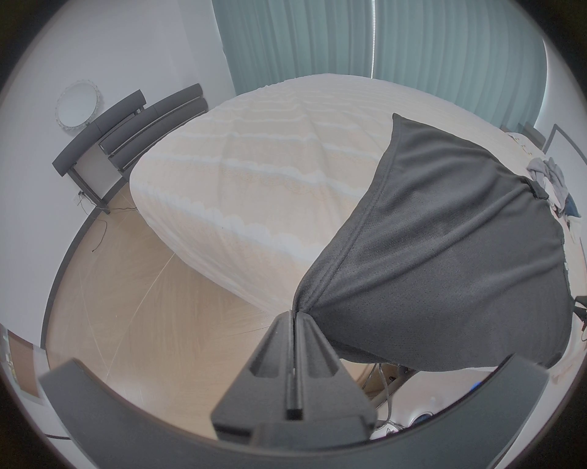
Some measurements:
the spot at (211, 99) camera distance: 140 cm
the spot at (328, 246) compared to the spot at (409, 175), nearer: The spot at (328, 246)
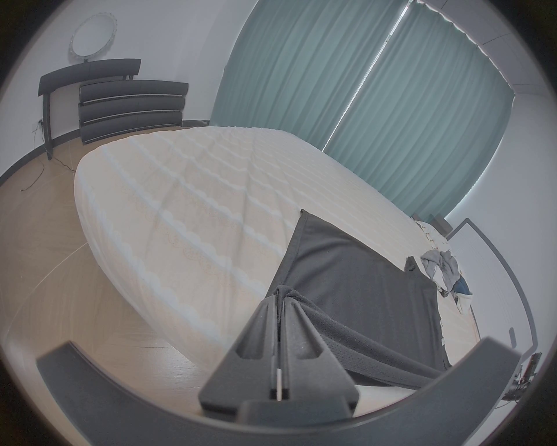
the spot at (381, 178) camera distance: 140 cm
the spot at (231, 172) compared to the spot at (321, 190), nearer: The spot at (231, 172)
